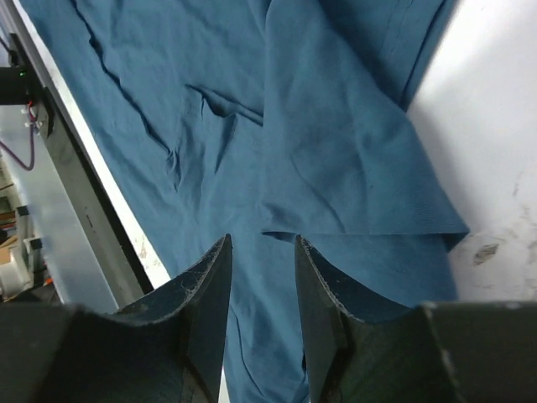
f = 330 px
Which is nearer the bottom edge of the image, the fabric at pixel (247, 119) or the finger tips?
The finger tips are closer to the bottom edge than the fabric at pixel (247, 119).
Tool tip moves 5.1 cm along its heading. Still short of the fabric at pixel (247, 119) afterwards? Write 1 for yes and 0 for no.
1
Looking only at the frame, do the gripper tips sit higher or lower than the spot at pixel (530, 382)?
In the frame, the gripper tips appear higher than the spot at pixel (530, 382).
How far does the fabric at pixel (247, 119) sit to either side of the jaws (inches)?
Around 0.4 in left.
